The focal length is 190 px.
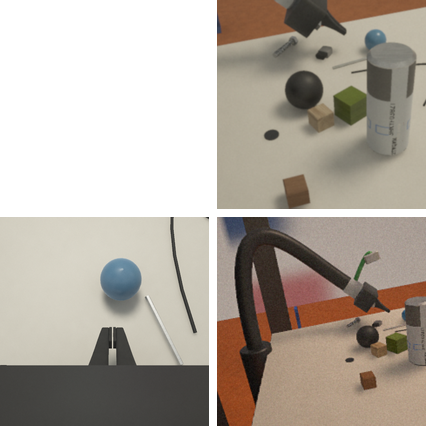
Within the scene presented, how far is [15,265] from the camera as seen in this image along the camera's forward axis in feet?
0.70

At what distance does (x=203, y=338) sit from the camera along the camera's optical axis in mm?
188

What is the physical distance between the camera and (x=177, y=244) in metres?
0.22

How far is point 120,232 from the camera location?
22.1cm

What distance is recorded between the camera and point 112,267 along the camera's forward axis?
6.60 inches

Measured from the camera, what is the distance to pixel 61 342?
19.1cm

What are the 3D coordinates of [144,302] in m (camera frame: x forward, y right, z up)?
(0.199, 0.042, 0.020)

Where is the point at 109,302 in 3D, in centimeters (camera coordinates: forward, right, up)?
(20.0, 0.6, 2.0)

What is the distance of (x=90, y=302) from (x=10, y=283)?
87mm

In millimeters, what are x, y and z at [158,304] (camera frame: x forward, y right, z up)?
(199, 57, 18)

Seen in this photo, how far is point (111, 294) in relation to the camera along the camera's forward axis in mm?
176

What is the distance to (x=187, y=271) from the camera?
20.7 cm

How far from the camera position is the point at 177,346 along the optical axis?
187 millimetres
